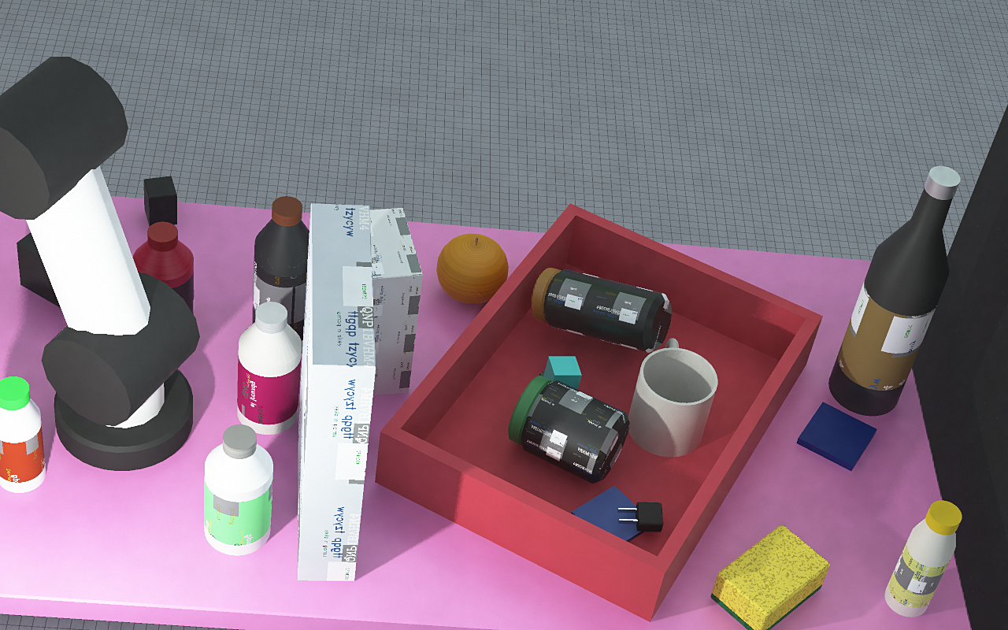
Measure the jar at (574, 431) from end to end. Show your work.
Real size ≈ 11.2 cm
Edge pixels: (517, 403), (619, 453)
Apparent size = √((619 − 517)² + (453 − 403)²) = 114 px
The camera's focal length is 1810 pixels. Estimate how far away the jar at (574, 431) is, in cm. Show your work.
Distance = focal length × real size ÷ apparent size = 1810 × 11.2 ÷ 114 = 177.8 cm
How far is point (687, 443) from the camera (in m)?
1.823
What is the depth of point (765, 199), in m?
3.135
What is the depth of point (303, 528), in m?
1.619
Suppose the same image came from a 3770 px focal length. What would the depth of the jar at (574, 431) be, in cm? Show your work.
Distance = focal length × real size ÷ apparent size = 3770 × 11.2 ÷ 114 = 370.4 cm
